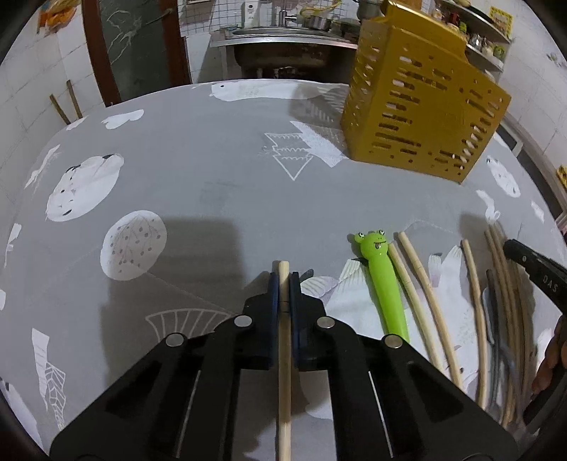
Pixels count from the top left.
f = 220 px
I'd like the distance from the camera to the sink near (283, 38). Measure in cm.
58.8 centimetres

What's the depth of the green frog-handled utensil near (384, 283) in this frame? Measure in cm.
11.9 centimetres

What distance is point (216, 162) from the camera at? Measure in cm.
17.3 centimetres

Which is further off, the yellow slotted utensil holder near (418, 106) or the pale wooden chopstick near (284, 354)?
the yellow slotted utensil holder

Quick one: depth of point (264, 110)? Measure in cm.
22.1 centimetres

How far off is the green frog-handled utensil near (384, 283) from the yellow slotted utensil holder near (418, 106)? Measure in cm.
14.1 centimetres

